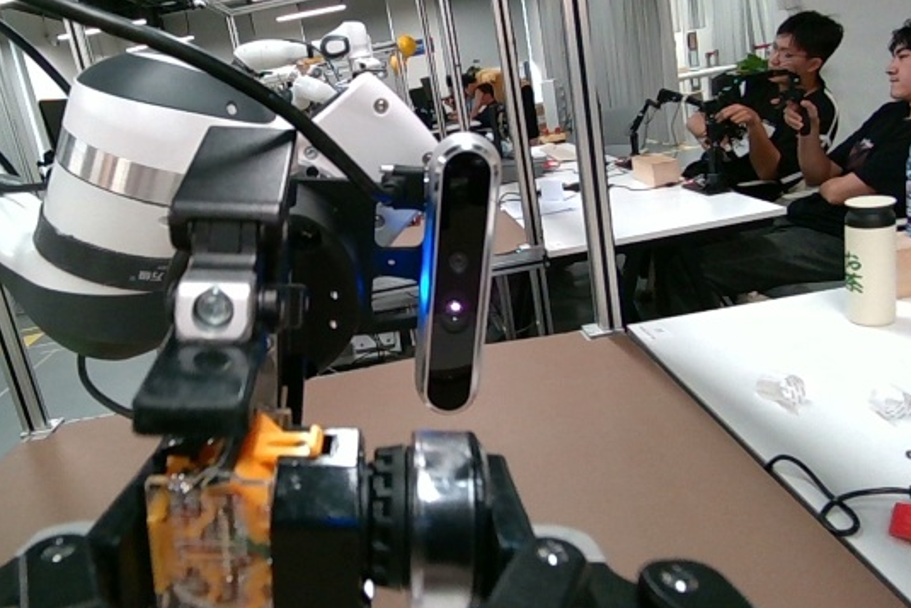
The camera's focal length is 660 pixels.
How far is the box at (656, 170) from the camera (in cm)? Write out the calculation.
Physical span ≈ 17.7 cm
Opposite edges: (632, 170), (680, 170)
Span in pixels = 680 − 632 = 48 px
Distance from the camera = focal length × physical span / span in pixels = 660 × 17.7 / 48 = 243.4 cm
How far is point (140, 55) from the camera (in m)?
0.27
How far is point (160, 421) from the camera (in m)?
0.13
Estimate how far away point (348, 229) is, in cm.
24.4
